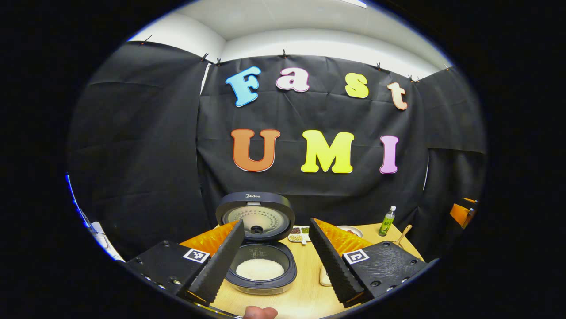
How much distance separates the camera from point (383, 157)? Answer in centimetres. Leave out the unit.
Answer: 76.2
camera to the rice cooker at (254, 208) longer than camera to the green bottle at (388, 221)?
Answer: no
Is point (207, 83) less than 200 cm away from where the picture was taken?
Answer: yes
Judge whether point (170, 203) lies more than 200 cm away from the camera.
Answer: no
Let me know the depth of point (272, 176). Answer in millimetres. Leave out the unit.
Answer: 866
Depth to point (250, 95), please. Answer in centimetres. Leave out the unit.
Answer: 84.3
